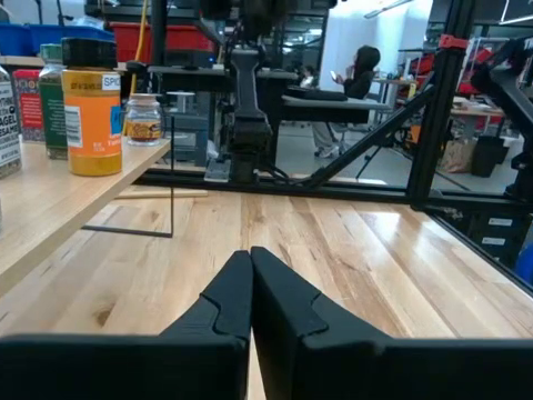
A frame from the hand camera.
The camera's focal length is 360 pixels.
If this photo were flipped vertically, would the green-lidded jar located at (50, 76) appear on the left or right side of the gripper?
left
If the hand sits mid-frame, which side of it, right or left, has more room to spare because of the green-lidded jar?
right
